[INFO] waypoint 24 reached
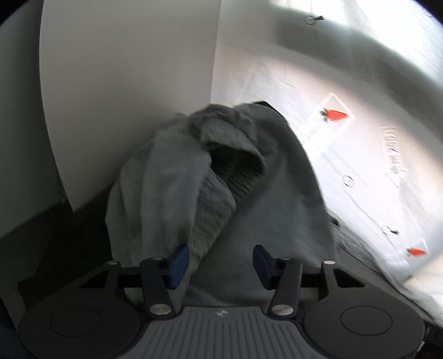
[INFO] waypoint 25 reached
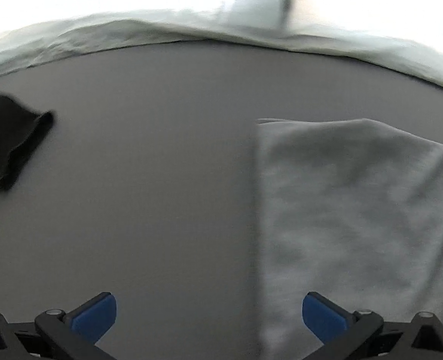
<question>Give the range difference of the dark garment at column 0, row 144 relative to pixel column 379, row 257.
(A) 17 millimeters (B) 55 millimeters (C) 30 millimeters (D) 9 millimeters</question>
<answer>(B) 55 millimeters</answer>
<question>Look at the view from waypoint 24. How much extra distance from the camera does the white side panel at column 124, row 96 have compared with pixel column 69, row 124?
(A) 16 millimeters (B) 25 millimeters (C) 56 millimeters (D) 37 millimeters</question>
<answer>(C) 56 millimeters</answer>
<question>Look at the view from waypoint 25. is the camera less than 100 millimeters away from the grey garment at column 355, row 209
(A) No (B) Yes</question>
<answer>(A) No</answer>
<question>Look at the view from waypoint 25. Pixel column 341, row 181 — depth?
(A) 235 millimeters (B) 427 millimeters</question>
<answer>(A) 235 millimeters</answer>
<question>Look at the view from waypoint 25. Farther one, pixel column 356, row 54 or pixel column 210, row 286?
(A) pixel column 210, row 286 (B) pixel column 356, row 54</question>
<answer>(B) pixel column 356, row 54</answer>
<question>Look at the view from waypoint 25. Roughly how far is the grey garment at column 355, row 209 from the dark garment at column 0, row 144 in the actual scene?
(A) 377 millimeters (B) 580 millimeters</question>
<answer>(A) 377 millimeters</answer>
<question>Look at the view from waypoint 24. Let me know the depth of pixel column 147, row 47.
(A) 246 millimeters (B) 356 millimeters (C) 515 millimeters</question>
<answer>(A) 246 millimeters</answer>
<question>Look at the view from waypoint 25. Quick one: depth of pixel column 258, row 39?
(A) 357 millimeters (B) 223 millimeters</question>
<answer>(A) 357 millimeters</answer>
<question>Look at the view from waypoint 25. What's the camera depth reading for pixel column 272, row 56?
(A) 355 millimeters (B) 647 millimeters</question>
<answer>(A) 355 millimeters</answer>
